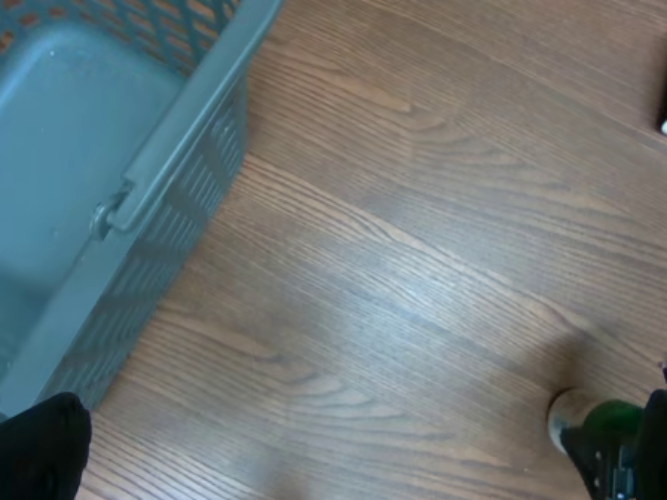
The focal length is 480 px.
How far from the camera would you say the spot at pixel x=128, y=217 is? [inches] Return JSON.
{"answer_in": 8.0}
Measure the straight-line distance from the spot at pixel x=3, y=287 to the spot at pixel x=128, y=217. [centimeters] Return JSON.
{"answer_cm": 33.7}
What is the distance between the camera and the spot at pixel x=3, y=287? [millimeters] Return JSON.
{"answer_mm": 453}
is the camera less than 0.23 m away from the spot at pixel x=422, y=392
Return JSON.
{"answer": false}
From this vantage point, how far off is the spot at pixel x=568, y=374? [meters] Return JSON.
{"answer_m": 0.476}
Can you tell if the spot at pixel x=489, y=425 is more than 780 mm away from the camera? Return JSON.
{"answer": false}
